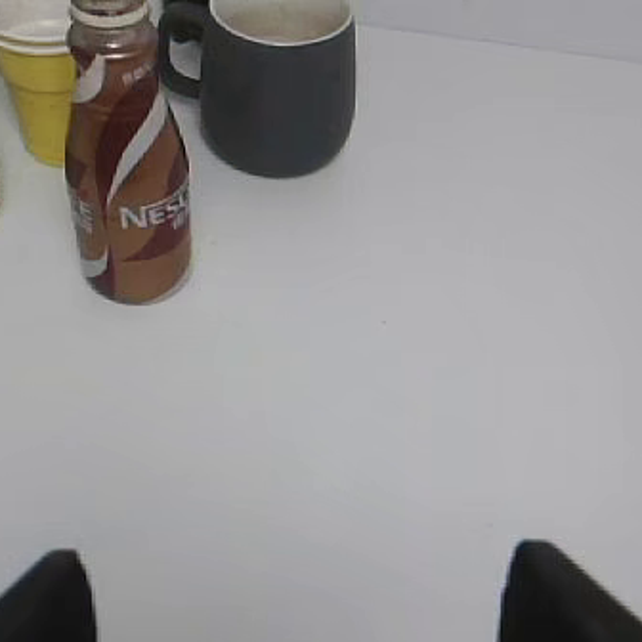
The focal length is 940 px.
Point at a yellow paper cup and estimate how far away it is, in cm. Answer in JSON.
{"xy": [39, 65], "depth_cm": 47.9}
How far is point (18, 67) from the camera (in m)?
0.482
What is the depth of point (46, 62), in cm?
47.9
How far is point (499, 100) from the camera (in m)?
0.599
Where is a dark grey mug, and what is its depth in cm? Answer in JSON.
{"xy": [268, 79], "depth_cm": 48.9}
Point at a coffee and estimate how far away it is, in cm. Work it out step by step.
Position in the image: (128, 161)
Edges: (65, 152), (186, 152)
Size in the image = 186 - 65 = 121 px
Actual size ≈ 5.3 cm
Distance from the camera = focal length · actual size / size in the image = 940 · 5.3 / 121 = 41.2 cm
